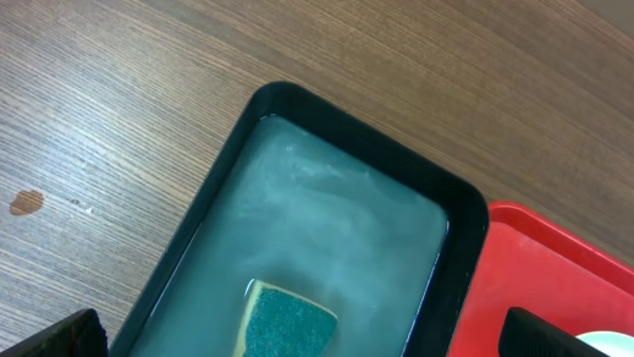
<question>How much is the distance from the point at 147,65 to the point at 353,147 (cm)? Don't use digits.</question>
<answer>sixteen centimetres</answer>
<question>which is nearer, the point at 147,65 or the point at 517,168</question>
<answer>the point at 147,65</answer>
<question>How far does the point at 567,60 lie from the point of view of this shot (cm)? Don't use digits.</question>
<answer>forty centimetres</answer>
<question>How far into the scene is the point at 353,147, counting from the camera (cm)? Don't use digits.</question>
<answer>thirty centimetres</answer>
<question>Using depth, how far is the point at 560,5 from the point at 517,168 (cm)? Don't use digits.</question>
<answer>twenty centimetres</answer>
<question>Where along the depth axis is the point at 23,192, counting from the camera (cm)? Don't use digits.</question>
<answer>twenty-four centimetres</answer>
<question>Estimate the camera's range to the point at 560,5. Measure in cm. Don't use digits.</question>
<answer>forty-two centimetres</answer>
